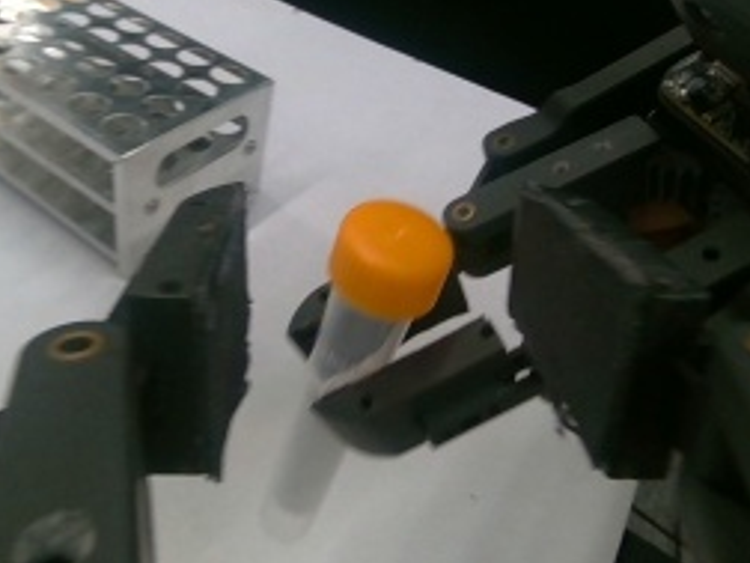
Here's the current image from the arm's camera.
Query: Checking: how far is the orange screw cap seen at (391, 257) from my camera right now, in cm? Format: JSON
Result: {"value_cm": 11.0}
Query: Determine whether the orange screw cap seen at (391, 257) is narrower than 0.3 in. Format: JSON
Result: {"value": false}
